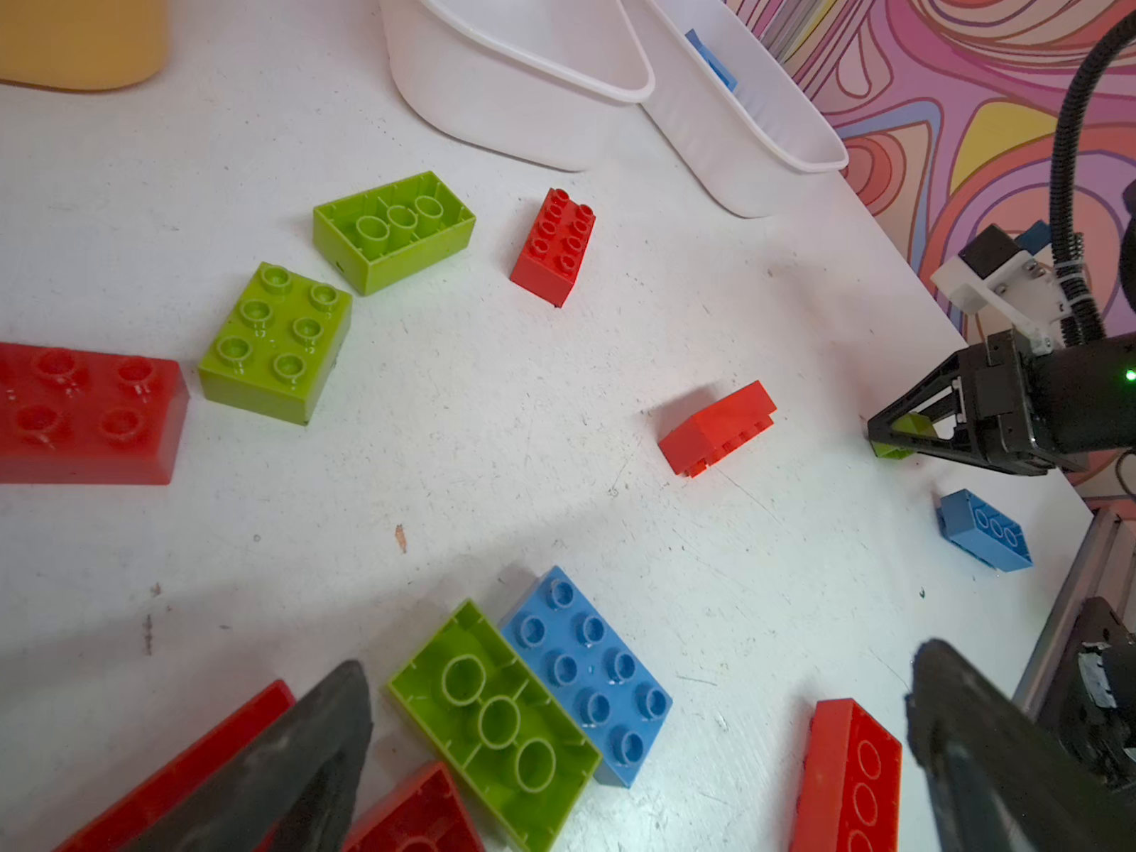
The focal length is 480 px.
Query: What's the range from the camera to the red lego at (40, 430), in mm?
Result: 122 mm
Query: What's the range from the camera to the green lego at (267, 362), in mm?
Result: 162 mm
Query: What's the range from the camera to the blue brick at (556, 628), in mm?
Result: 166 mm
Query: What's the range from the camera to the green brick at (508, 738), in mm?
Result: 143 mm
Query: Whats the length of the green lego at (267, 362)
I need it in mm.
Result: 51 mm
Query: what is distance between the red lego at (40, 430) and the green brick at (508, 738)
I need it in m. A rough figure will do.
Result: 0.15 m
